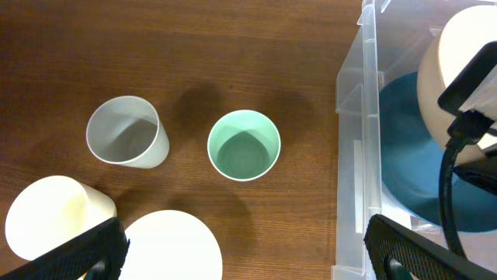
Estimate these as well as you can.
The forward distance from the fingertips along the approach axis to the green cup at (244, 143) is 24 centimeters.
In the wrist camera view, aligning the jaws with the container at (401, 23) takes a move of 18 centimeters right and 7 centimeters up.
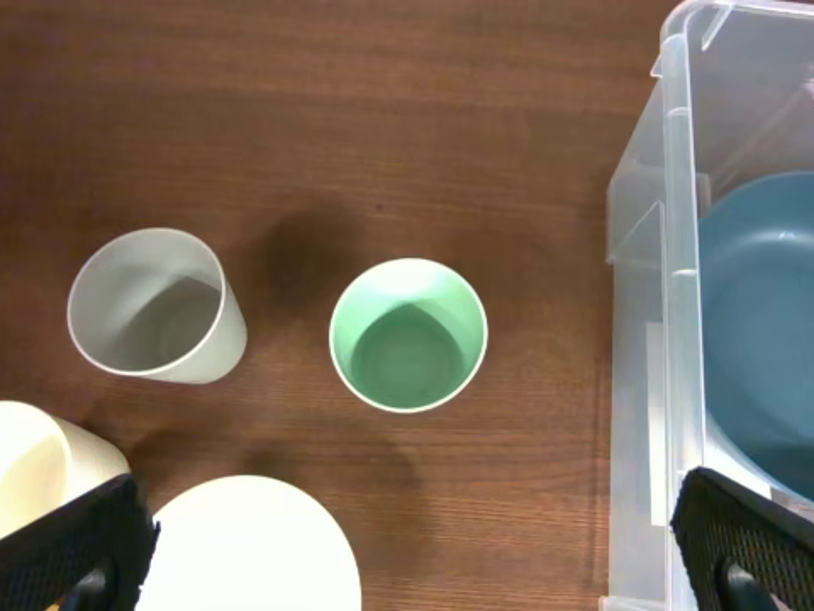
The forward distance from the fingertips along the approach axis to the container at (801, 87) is 25 centimeters.
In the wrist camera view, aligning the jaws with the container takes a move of 21 centimeters right and 5 centimeters up.
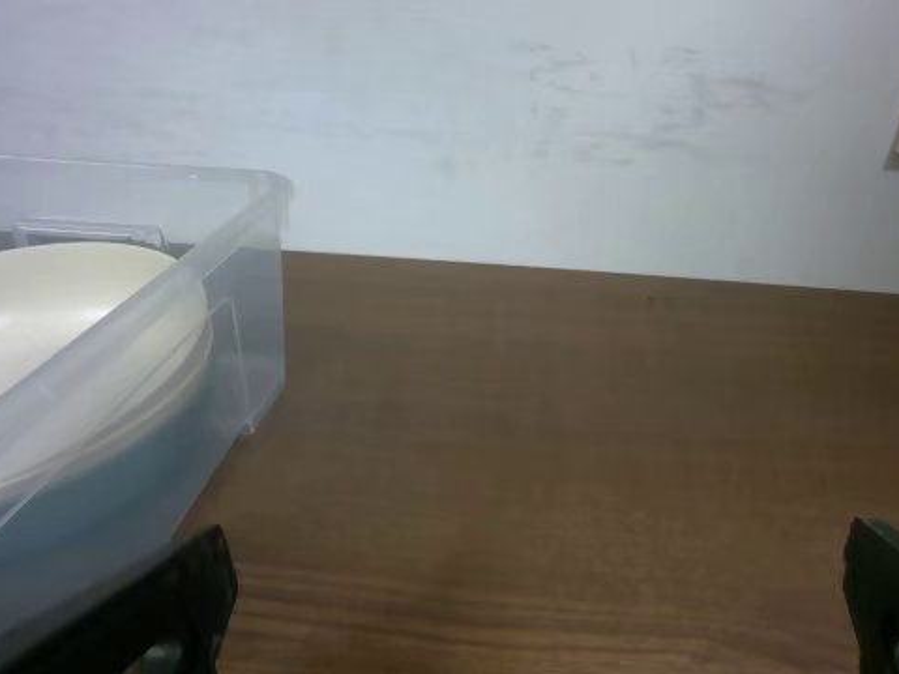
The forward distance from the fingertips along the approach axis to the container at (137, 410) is 14 centimeters.
